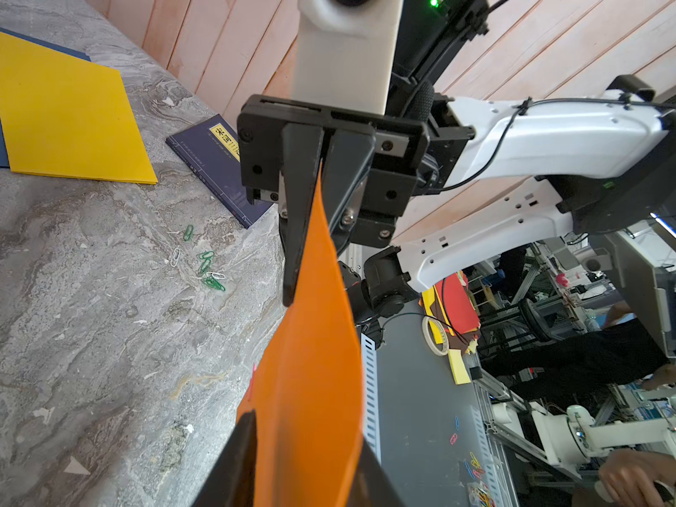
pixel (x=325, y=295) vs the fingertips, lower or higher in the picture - higher
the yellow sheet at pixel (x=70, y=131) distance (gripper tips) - 17.0 inches
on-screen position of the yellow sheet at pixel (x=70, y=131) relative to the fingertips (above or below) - above
